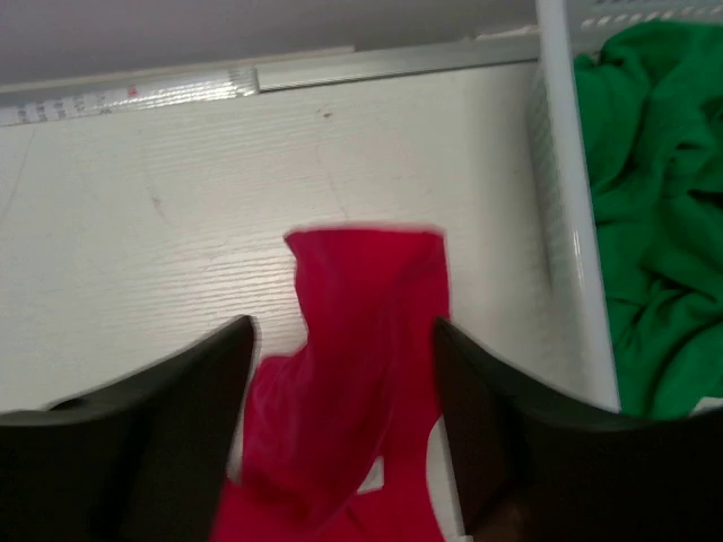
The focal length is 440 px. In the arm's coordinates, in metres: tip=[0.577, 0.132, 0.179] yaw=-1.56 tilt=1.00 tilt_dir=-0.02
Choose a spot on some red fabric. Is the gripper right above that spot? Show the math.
Red fabric: at (347, 401)
Going straight down, the gripper lands at: (342, 327)
Gap right in the image ~ 0.005 m
Gap up in the image ~ -0.044 m
Image right, in the arm's axes = (cos(yaw), sin(yaw)) = (cos(-1.56), sin(-1.56)) = (0.011, -1.000)
Image up, in the arm's axes = (-sin(yaw), cos(yaw)) = (1.000, 0.011)
Move = gap right * image right + gap up * image up = 0.005 * (0.011, -1.000) + (-0.044) * (1.000, 0.011) = (-0.044, -0.005) m
Goal = tip + move = (0.577, 0.132) + (-0.044, -0.005) = (0.533, 0.127) m
Distance to move = sqrt((-0.044)**2 + (-0.005)**2) = 0.044 m
Lined up (within 0.02 m)? 0.044 >= 0.02, so no
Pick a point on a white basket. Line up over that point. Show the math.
White basket: at (576, 27)
Going straight down, the gripper lands at: (342, 327)
Gap right in the image ~ 0.140 m
Gap up in the image ~ 0.182 m
Image right, in the arm's axes = (cos(yaw), sin(yaw)) = (cos(-1.56), sin(-1.56)) = (0.011, -1.000)
Image up, in the arm's axes = (-sin(yaw), cos(yaw)) = (1.000, 0.011)
Move = gap right * image right + gap up * image up = 0.140 * (0.011, -1.000) + 0.182 * (1.000, 0.011) = (0.184, -0.138) m
Goal = tip + move = (0.577, 0.132) + (0.184, -0.138) = (0.761, -0.006) m
Distance to move = sqrt(0.184**2 + (-0.138)**2) = 0.230 m
Lined up already (within 0.02 m)? 0.230 >= 0.02, so no
